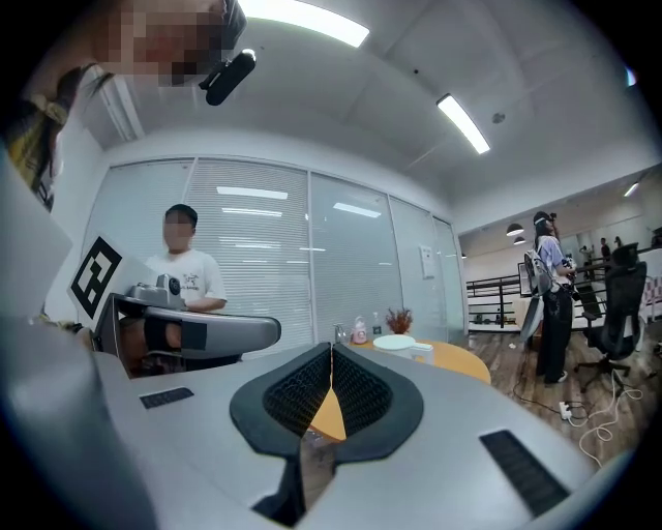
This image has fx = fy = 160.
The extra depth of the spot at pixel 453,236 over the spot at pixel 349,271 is 1.26 metres.
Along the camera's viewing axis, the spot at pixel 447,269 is 2.31 metres out.
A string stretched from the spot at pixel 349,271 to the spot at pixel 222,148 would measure 1.70 metres.
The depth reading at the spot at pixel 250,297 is 1.04 metres.
